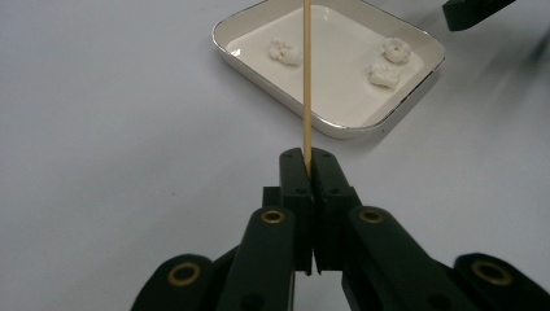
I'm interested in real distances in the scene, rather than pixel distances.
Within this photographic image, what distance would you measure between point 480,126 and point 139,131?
0.241 metres

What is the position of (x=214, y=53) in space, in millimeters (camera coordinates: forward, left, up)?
(231, 50, 84)

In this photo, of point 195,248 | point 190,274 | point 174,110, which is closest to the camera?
point 190,274

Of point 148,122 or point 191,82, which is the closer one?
point 148,122

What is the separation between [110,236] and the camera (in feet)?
0.459

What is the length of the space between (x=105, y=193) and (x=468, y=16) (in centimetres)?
25.2

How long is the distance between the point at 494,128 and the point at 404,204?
0.108 m

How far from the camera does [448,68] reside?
0.246m

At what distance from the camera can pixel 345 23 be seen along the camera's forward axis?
0.270 m

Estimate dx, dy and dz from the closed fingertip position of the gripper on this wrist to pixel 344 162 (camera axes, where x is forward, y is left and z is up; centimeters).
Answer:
(6.5, -3.4, 0.3)

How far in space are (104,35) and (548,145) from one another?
1.156 ft

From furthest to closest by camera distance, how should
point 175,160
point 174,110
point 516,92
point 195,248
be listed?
point 516,92 > point 174,110 > point 175,160 > point 195,248

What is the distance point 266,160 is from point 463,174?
12.8cm

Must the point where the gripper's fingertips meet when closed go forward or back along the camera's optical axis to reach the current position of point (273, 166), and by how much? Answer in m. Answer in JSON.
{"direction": "forward", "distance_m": 0.059}

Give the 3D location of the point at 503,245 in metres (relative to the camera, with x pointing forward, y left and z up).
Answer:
(0.155, -0.127, -0.050)

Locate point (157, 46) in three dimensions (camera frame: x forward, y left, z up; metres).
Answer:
(0.231, 0.097, 0.091)

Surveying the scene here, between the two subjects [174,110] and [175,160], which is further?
[174,110]

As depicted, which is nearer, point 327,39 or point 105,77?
point 105,77

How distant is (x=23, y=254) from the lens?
0.132m

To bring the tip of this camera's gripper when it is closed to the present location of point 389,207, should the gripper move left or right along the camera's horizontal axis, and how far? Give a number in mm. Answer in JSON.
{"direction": "right", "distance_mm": 57}

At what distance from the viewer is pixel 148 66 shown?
8.46 inches

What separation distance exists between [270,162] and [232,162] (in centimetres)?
2.3

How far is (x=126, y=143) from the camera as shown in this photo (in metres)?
0.173

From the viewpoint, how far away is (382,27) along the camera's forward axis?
260 mm

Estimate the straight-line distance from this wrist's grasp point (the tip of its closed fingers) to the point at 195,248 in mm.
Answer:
68

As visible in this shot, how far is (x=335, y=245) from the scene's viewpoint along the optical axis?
7.5cm

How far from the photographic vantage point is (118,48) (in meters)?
0.225
